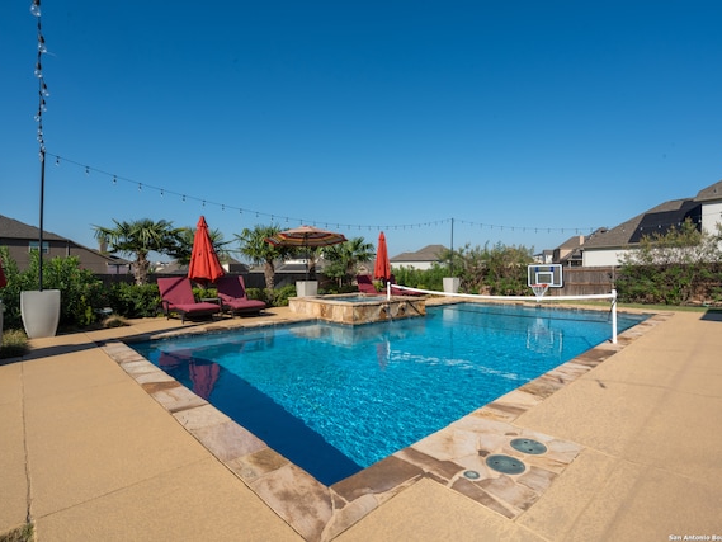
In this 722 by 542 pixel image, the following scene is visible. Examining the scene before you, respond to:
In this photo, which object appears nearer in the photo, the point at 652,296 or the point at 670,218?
the point at 652,296

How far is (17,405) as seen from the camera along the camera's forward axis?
3549 millimetres

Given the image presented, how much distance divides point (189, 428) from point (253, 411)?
144 cm

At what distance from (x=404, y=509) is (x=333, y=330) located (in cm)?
737

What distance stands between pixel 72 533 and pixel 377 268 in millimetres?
11487

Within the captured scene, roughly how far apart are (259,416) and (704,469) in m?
3.91

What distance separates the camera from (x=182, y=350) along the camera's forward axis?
6987 millimetres

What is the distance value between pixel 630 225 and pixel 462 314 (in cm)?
2103

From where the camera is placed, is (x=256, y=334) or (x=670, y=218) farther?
(x=670, y=218)

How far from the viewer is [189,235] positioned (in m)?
16.5

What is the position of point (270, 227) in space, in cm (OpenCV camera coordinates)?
(-400, -192, 1609)

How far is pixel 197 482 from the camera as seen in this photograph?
216 cm

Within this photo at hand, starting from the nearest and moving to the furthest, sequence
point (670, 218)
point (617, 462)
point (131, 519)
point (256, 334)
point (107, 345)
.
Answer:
1. point (131, 519)
2. point (617, 462)
3. point (107, 345)
4. point (256, 334)
5. point (670, 218)

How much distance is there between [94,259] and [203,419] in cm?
3863

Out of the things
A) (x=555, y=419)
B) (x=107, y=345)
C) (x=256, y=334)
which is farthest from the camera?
(x=256, y=334)

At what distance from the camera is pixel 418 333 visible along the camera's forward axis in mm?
8856

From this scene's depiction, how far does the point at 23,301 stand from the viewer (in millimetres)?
6722

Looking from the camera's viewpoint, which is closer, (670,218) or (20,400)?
(20,400)

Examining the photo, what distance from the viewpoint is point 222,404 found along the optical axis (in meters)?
4.49

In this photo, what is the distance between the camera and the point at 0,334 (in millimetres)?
4952

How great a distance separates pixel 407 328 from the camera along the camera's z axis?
9.56m

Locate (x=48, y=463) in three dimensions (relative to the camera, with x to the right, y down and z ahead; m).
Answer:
(-2.06, 1.28, 2.43)

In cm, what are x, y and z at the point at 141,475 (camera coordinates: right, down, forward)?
(-136, 127, 226)
